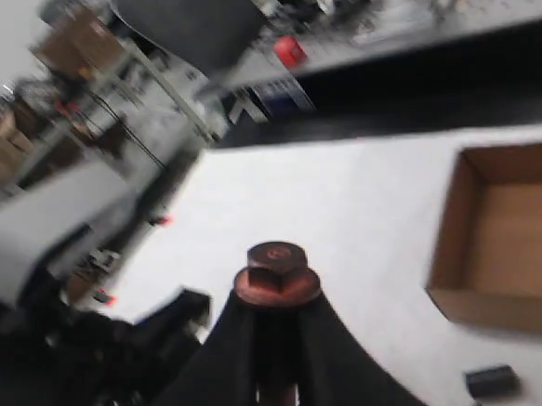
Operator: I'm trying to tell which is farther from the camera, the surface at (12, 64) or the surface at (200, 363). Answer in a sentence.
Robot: The surface at (12, 64) is deeper.
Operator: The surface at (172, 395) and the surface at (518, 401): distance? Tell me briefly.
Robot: Just about 31.3 centimeters.
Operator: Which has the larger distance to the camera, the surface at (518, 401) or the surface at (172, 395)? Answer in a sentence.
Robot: The surface at (518, 401), it's more distant.
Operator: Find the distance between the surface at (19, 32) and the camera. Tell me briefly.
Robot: Roughly 270.6 centimeters.
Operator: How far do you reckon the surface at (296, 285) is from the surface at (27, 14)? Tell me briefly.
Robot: 318.1 centimeters
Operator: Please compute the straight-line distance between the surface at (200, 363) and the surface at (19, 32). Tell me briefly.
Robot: 319.6 centimeters
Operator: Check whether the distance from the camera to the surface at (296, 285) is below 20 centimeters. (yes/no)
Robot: Yes
